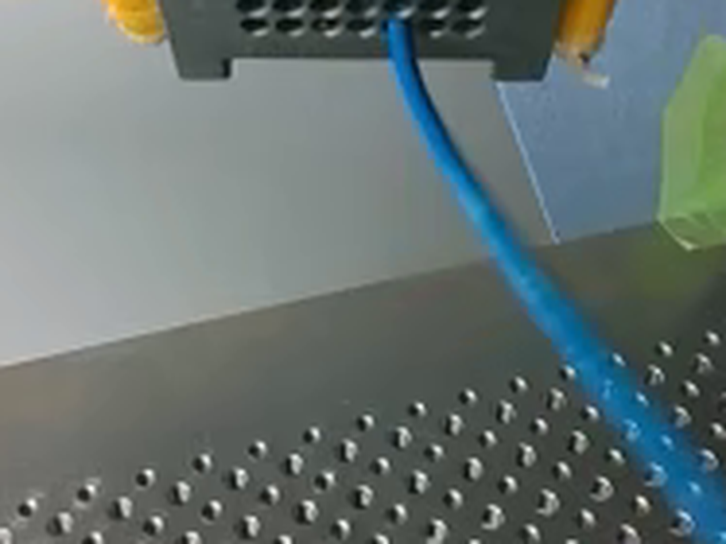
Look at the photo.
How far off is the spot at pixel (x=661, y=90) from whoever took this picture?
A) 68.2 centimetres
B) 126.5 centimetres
A

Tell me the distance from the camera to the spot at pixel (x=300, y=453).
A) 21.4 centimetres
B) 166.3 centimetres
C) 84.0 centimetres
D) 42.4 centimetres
D

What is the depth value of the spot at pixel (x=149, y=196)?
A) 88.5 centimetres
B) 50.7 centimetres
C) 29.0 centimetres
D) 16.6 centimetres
A

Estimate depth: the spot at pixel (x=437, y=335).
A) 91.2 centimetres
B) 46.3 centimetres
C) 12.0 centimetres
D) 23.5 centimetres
B

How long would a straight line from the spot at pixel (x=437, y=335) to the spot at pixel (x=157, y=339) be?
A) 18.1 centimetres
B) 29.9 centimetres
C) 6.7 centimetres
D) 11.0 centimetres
D

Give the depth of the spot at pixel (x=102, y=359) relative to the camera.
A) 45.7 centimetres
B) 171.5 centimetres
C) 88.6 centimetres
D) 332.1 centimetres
A

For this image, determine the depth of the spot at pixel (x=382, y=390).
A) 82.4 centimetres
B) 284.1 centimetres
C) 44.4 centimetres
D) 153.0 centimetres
C

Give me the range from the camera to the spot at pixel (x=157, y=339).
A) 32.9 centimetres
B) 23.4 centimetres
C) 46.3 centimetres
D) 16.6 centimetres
C

